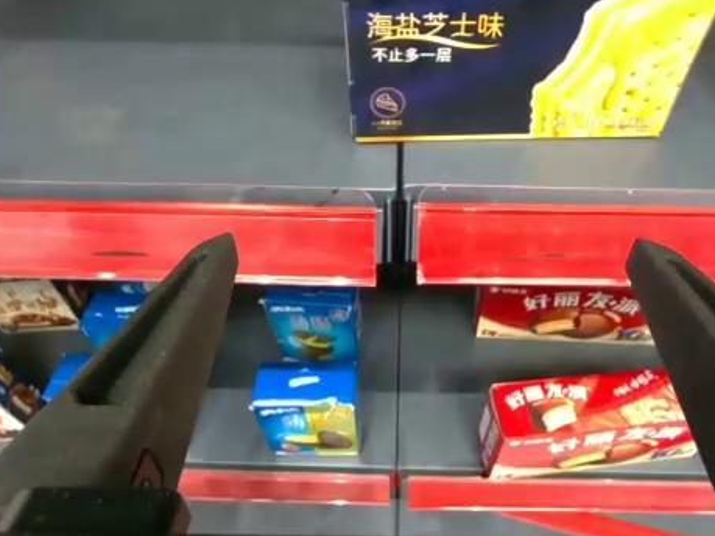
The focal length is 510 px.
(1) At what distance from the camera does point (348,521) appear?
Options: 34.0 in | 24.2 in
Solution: 24.2 in
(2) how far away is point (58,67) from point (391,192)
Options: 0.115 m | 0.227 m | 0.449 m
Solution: 0.227 m
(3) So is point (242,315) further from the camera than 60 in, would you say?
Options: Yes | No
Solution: No
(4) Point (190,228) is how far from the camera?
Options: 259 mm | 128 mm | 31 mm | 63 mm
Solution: 259 mm
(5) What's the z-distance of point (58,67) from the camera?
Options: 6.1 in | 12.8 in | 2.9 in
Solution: 12.8 in
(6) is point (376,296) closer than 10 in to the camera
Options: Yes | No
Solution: No
